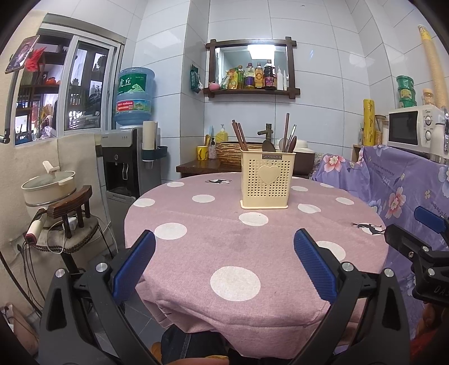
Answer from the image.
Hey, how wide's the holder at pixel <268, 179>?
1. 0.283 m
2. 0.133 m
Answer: 2
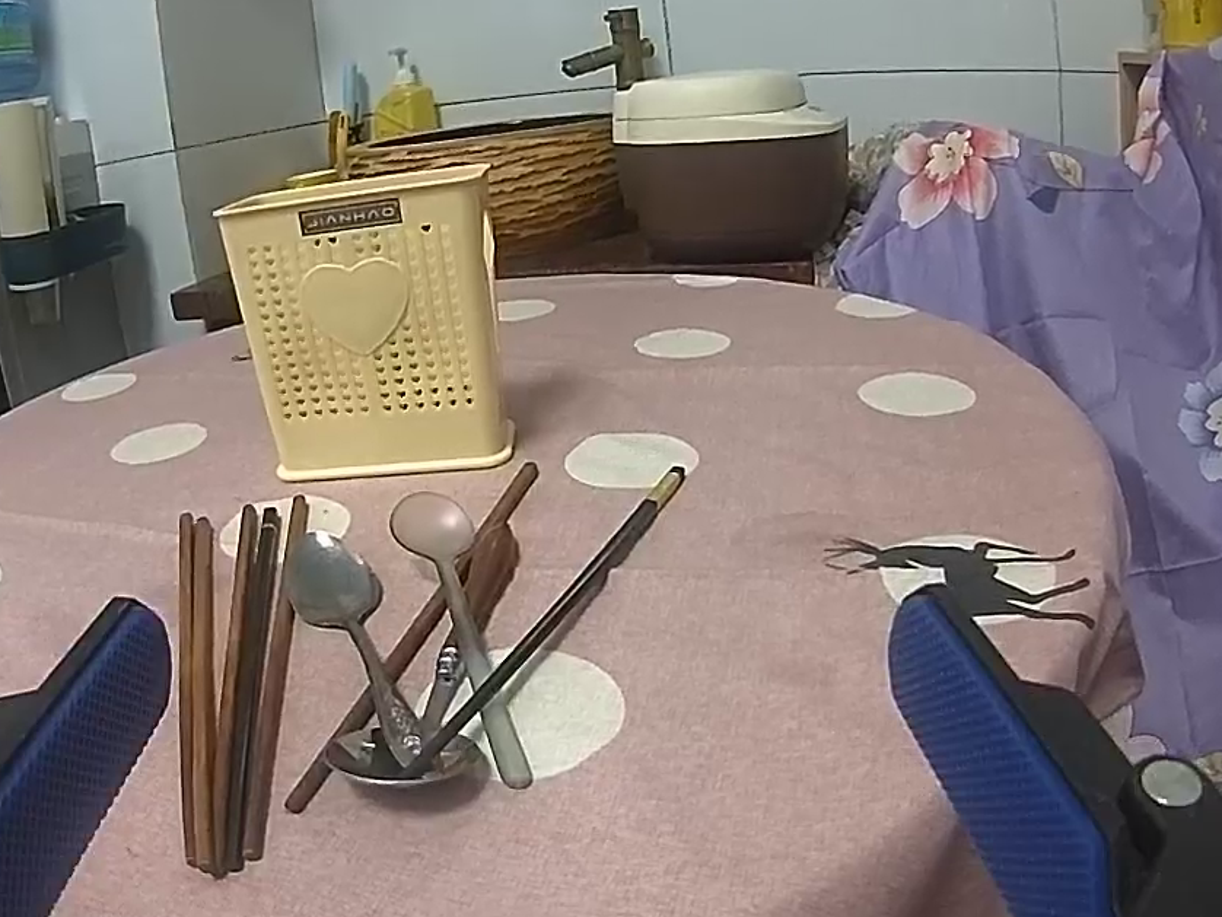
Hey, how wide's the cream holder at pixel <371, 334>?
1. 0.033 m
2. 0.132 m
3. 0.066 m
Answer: 2
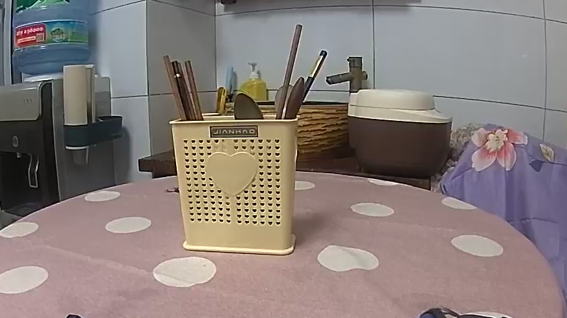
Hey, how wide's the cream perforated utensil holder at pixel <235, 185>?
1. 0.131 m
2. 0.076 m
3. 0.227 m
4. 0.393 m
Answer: 1
